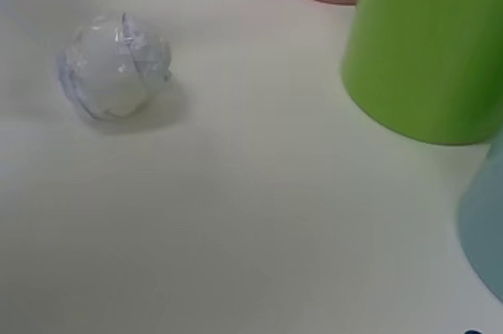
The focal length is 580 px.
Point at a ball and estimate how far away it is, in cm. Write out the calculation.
Position in the image: (117, 68)
Opposite edges: (77, 106), (153, 30)
Span in the image = √((153 − 77)² + (106 − 30)²) = 107 px
True span ≈ 7.3 cm
Depth = focal length × true span ÷ span in the image = 580 × 7.3 ÷ 107 = 39.6 cm
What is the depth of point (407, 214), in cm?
39.5
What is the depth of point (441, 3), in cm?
36.6
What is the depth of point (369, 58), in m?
0.43
